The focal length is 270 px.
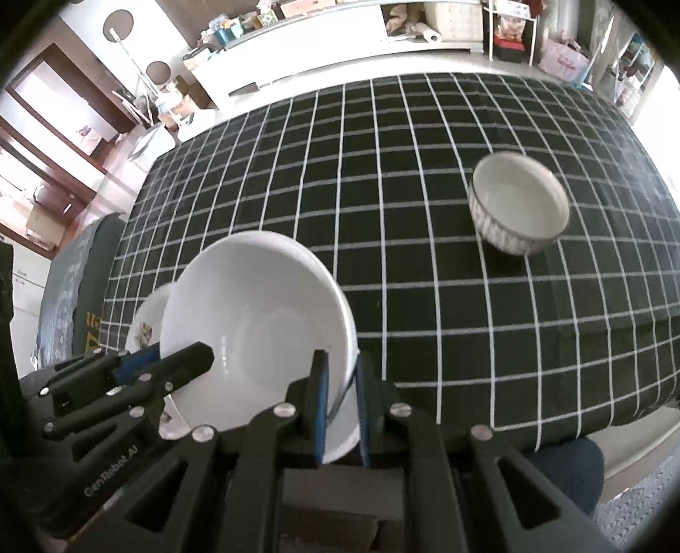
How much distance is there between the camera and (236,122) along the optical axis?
1.543 feet

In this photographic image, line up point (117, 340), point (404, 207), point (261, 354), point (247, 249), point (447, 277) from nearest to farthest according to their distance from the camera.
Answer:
point (247, 249)
point (261, 354)
point (447, 277)
point (404, 207)
point (117, 340)

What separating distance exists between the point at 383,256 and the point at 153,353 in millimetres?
227

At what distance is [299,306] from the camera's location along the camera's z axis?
16.2cm

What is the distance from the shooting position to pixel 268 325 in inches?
6.79

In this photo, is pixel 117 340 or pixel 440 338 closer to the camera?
pixel 440 338

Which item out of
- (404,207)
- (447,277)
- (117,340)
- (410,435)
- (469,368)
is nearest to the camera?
(410,435)

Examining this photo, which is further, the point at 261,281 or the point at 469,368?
the point at 469,368

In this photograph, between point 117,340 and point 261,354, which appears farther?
point 117,340

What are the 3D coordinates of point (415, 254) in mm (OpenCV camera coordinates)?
(77, -23, 266)

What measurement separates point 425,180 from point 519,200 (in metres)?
0.12

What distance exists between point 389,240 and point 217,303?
185 millimetres

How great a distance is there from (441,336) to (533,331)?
0.321ft

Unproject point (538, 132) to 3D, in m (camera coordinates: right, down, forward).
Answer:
(0.303, -0.227, 0.278)

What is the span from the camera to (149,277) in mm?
374

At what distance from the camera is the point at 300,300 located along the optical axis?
0.16 meters

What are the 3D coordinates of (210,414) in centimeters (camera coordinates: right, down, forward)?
(-8.1, 8.5, 13.6)

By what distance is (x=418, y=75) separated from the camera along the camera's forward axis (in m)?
0.38

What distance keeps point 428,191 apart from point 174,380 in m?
0.30

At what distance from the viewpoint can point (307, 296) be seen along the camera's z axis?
6.04 inches

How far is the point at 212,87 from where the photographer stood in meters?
1.28

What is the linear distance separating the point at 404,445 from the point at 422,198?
0.896 feet

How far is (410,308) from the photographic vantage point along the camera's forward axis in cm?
24.8
